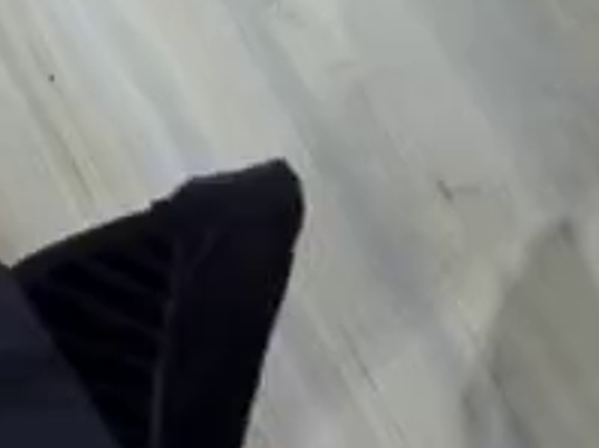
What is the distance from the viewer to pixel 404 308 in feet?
1.409

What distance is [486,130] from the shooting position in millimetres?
414

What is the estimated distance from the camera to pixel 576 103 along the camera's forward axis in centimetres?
40.0

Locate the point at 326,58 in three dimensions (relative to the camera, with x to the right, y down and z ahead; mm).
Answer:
(11, -65, 437)

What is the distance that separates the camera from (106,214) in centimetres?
47.6

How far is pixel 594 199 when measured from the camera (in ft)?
1.310

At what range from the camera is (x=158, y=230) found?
0.163 metres

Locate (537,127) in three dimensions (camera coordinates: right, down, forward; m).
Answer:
(0.088, -0.036, 0.406)

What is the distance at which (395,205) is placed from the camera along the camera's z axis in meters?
0.429

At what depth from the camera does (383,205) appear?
1.413 ft

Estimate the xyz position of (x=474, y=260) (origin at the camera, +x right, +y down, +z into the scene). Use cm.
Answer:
(6.6, 1.4, 41.8)

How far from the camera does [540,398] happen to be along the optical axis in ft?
1.347

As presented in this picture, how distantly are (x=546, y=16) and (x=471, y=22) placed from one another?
29 mm
